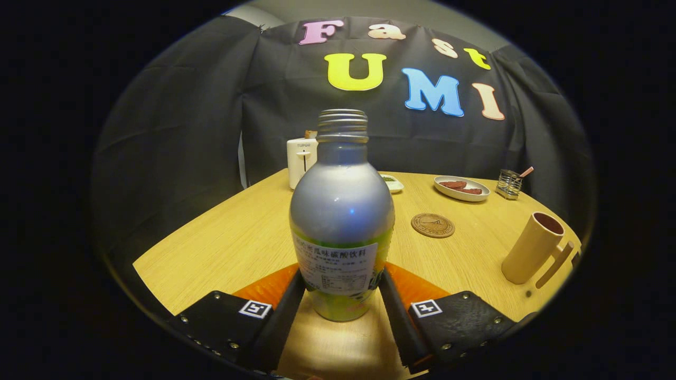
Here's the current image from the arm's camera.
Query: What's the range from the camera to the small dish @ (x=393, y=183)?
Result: roughly 19.6 inches
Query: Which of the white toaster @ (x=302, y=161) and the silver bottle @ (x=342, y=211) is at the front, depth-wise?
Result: the silver bottle
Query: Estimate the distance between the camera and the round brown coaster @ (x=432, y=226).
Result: roughly 11.5 inches
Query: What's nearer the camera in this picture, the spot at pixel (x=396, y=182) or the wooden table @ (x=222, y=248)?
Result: the wooden table @ (x=222, y=248)
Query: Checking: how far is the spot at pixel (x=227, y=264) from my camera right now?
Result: roughly 7.3 inches
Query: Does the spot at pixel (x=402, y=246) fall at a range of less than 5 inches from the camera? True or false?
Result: false
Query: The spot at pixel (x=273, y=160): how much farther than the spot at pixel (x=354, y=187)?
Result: roughly 27.9 inches
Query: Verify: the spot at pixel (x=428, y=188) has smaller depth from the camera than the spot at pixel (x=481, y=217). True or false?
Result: false
